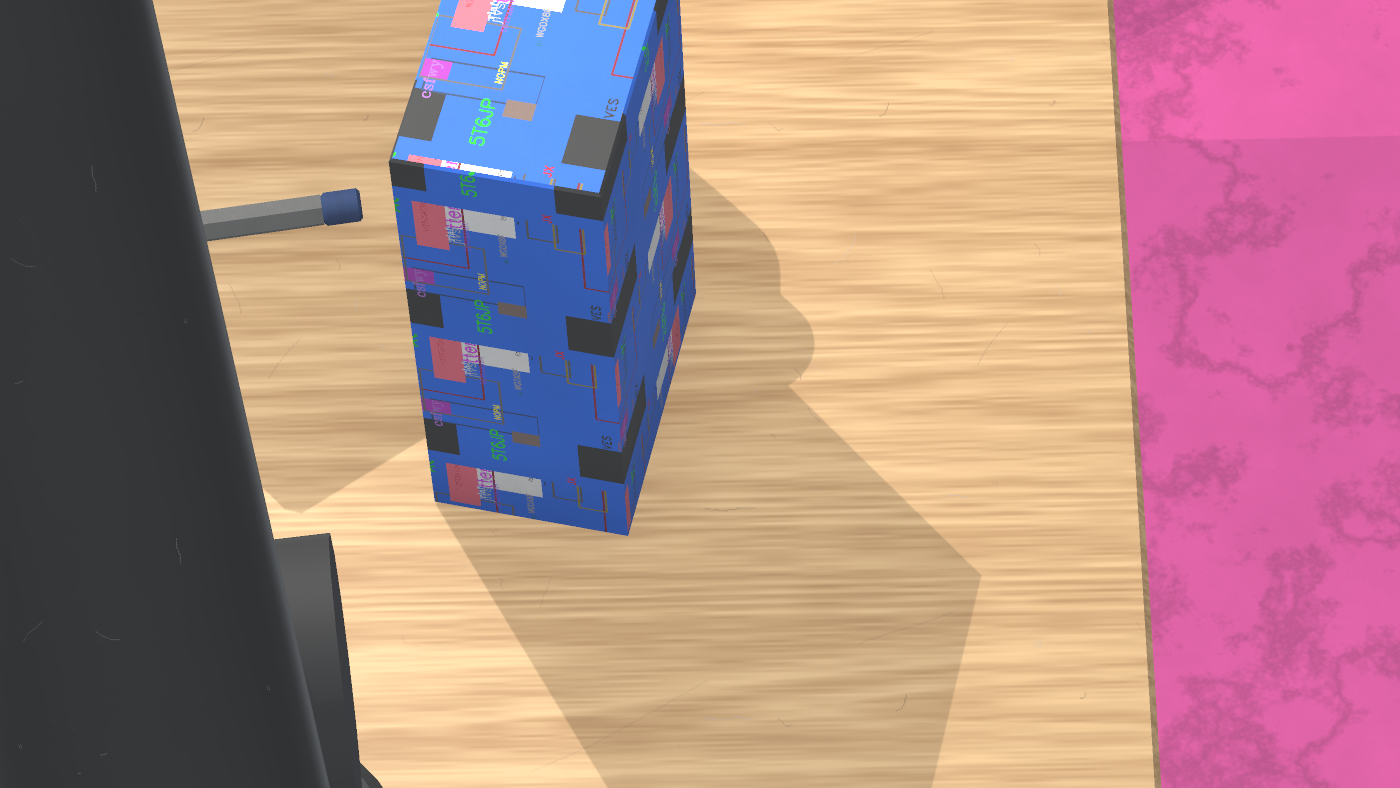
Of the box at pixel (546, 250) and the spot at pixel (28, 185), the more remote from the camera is the box at pixel (546, 250).
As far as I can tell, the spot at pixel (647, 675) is 1.48 m from the camera.
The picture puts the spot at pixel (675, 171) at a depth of 1.48 m.
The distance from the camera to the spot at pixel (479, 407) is 1.47 m.
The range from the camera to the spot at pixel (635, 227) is 1.43 m.
